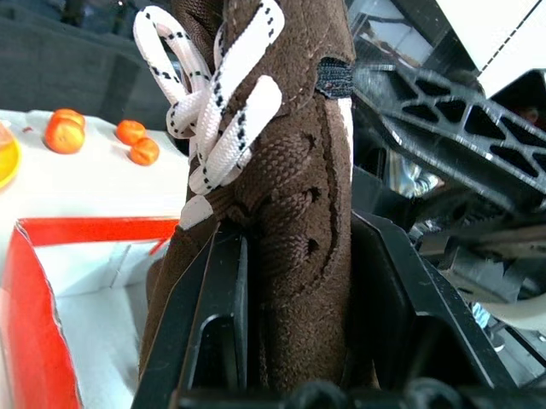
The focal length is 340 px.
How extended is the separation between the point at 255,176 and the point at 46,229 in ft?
0.715

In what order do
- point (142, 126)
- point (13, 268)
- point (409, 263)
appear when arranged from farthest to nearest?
1. point (142, 126)
2. point (13, 268)
3. point (409, 263)

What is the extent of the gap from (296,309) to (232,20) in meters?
0.060

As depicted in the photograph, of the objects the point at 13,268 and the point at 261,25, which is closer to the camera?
the point at 261,25

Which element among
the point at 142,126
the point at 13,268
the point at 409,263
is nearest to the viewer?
the point at 409,263

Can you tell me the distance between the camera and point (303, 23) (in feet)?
0.235

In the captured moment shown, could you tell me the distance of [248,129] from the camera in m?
0.064

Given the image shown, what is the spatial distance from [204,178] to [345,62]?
0.041 meters

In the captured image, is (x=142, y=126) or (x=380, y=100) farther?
(x=142, y=126)

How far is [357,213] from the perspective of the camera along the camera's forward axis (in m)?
0.082

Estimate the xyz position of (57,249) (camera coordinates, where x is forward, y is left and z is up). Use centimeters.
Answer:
(23.8, 15.2, -3.0)

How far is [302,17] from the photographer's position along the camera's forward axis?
0.071m

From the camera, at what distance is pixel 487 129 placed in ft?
0.291

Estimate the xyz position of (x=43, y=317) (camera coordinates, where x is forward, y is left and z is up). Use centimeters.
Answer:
(19.9, 13.6, -6.6)

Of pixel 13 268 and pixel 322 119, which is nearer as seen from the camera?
pixel 322 119

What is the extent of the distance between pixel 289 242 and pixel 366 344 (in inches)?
1.07

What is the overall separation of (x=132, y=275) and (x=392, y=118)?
27.8cm

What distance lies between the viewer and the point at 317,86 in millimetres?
71

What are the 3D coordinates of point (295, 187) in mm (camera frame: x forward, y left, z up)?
(67, -4, 4)

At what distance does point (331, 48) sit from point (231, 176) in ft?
0.118

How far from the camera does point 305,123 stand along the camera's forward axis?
0.221 ft

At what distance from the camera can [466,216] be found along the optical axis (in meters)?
0.112

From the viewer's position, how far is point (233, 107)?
6.6cm
